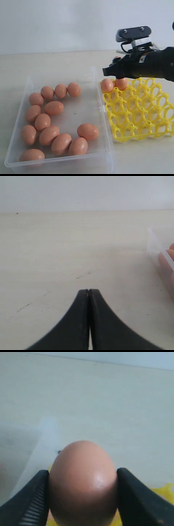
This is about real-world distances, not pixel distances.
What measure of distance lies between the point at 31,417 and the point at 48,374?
0.119 meters

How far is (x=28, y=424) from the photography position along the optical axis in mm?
315

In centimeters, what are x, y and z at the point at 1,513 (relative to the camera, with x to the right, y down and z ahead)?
(-3.3, 2.9, 7.2)

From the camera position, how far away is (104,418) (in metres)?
0.318

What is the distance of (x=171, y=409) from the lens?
0.326 m

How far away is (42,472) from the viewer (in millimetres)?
112

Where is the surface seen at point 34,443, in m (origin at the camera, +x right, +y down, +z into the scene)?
(-0.083, 0.007, 0.292)

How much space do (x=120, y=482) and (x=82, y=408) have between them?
242mm

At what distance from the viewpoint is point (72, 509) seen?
0.094m

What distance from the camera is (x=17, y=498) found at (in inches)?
3.27

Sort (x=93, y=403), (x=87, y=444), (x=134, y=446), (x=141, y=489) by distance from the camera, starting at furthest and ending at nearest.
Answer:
(x=93, y=403), (x=134, y=446), (x=87, y=444), (x=141, y=489)

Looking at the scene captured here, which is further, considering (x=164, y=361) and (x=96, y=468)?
(x=164, y=361)

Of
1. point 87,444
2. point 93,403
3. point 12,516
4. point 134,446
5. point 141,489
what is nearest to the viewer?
point 12,516

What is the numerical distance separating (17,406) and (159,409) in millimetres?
257

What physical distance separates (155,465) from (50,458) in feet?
0.499

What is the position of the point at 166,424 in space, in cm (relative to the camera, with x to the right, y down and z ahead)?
(13.0, -2.4, 30.9)

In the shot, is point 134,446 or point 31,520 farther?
point 134,446

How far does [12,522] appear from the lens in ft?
0.213

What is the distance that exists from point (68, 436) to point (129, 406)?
0.123 meters

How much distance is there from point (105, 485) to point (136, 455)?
0.192 m

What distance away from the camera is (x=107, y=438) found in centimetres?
29.5

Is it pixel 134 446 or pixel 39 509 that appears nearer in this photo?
pixel 39 509

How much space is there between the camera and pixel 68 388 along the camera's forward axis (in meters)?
0.364
